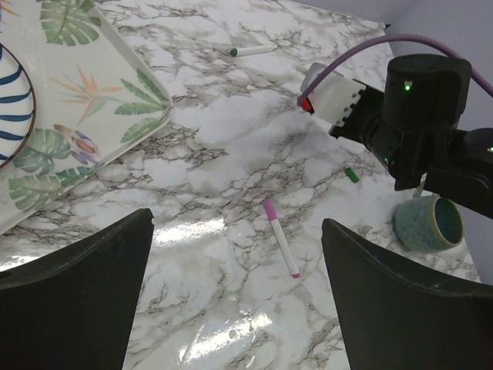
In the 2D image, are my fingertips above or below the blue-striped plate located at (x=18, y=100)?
below
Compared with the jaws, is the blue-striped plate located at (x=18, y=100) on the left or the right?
left
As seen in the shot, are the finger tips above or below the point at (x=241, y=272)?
above
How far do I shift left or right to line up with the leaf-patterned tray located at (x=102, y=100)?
left: 18.2 cm
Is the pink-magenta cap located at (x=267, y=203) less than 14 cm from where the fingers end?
no
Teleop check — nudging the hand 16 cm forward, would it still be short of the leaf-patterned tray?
yes
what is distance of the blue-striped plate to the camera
32.5 cm
